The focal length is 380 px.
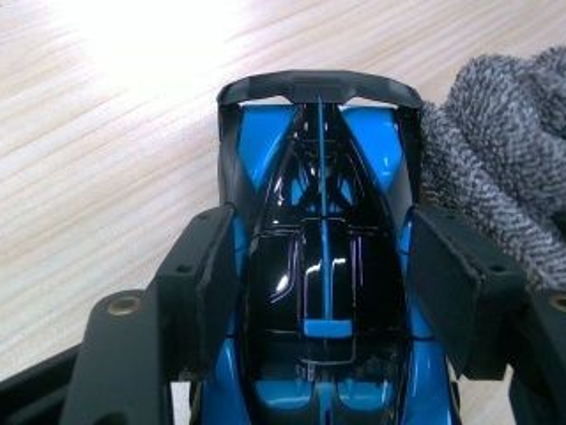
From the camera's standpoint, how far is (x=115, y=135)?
160 mm

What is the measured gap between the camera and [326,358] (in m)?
0.081

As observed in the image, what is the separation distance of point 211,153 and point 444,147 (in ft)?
0.297

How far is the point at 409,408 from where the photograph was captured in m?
0.079

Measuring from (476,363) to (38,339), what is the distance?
0.125 m

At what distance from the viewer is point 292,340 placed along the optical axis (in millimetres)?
82

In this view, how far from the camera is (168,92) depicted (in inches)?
6.77

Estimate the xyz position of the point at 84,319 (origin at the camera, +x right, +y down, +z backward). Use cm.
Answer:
(-6.5, 3.5, -12.4)

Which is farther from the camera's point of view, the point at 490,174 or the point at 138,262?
the point at 138,262

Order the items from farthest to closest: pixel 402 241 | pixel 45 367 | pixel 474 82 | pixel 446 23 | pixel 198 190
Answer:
pixel 446 23, pixel 198 190, pixel 474 82, pixel 402 241, pixel 45 367

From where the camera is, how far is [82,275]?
0.430 feet

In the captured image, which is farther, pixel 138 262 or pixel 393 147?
pixel 138 262

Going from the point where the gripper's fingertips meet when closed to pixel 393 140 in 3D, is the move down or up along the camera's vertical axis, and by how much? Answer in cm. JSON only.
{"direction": "up", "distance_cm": 2.7}

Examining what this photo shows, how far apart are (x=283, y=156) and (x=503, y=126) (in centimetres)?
6.2

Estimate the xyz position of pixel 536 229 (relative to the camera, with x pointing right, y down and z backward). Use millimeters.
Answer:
(70, 5, -105)

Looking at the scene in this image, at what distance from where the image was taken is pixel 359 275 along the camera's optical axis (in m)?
0.087

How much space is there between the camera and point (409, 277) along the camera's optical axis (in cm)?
9.1

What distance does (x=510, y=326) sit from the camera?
0.065 m

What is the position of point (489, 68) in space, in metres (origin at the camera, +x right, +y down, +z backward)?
(0.062, -0.044, -0.114)

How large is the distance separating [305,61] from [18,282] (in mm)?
149

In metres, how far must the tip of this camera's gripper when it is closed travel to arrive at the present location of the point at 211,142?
0.071

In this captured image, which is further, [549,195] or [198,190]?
[198,190]

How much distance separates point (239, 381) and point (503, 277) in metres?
0.054

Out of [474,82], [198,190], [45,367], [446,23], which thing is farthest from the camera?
[446,23]

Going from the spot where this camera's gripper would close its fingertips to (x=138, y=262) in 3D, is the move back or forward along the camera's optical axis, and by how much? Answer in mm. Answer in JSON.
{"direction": "forward", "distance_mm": 21}

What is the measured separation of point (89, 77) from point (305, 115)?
0.122 metres

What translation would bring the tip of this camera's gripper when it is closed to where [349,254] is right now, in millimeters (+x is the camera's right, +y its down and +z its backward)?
(4, 3, 24)
